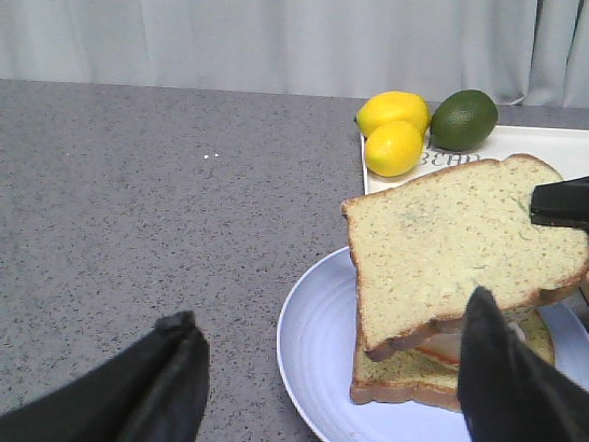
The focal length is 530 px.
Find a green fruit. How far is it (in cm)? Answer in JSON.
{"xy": [465, 118], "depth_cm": 60.6}
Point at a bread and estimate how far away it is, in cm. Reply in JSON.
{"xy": [444, 234], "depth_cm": 32.5}
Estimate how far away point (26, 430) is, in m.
0.07
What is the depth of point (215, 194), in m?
0.55
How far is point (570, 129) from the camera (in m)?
0.72
